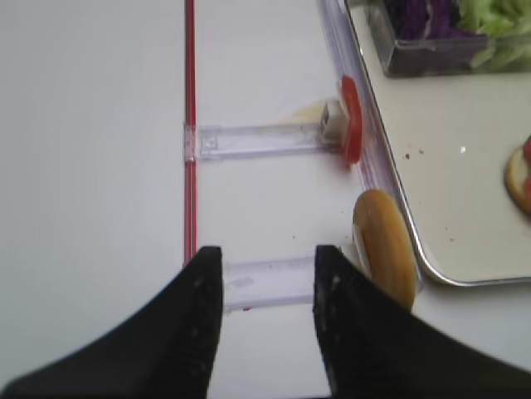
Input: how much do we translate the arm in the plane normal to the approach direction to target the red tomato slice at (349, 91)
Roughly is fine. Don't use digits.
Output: right: eight centimetres, up: one centimetre
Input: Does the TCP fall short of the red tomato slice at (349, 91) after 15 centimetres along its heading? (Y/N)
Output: Y
